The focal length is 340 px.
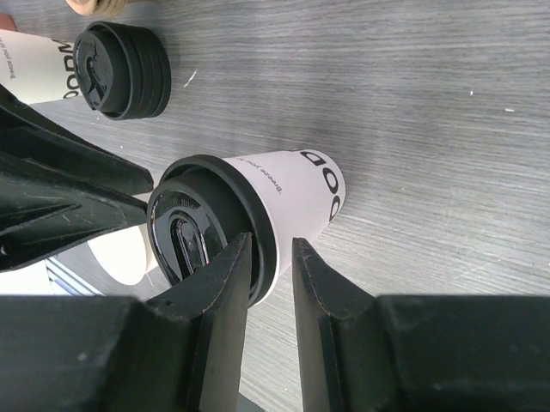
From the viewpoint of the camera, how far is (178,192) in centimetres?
16.7

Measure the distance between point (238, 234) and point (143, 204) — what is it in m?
0.076

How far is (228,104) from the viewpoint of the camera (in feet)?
0.977

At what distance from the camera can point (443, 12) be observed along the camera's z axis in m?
0.187

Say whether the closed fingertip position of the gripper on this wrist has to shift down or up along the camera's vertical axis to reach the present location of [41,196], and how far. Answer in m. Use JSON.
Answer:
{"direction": "up", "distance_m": 0.023}

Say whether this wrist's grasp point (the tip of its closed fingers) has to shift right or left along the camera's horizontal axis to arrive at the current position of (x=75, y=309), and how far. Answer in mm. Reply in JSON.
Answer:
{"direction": "left", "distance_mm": 17}

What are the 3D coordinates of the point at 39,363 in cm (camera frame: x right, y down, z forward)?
(-2.1, 1.4, 3.0)

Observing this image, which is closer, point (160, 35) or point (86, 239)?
point (86, 239)

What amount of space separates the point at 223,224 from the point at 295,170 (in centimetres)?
6.8

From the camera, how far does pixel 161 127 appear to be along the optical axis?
1.187 feet

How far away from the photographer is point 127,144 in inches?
16.16

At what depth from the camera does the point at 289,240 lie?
0.559 ft

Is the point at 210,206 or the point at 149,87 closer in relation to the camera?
the point at 210,206

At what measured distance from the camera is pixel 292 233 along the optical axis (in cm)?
17.4

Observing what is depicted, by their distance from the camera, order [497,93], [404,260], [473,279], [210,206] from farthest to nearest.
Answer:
[404,260]
[473,279]
[497,93]
[210,206]

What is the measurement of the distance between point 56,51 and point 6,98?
25.6 centimetres

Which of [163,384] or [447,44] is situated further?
[447,44]

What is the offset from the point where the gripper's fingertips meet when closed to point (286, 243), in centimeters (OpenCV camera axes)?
(0.8, 0.1, 1.9)

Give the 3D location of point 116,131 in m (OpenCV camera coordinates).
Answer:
(-0.199, -0.092, 0.416)

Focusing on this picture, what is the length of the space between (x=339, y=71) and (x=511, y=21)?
0.320 feet

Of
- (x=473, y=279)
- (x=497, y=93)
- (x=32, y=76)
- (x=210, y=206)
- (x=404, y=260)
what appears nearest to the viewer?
(x=210, y=206)

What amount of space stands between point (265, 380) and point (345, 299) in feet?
1.177

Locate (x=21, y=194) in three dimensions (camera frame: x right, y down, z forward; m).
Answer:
(-0.123, -0.005, 0.161)

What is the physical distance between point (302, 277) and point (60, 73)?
415 millimetres

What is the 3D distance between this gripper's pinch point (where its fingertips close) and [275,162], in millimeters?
66

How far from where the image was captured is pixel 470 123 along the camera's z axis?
19.5 cm

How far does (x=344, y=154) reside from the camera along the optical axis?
24.7 centimetres
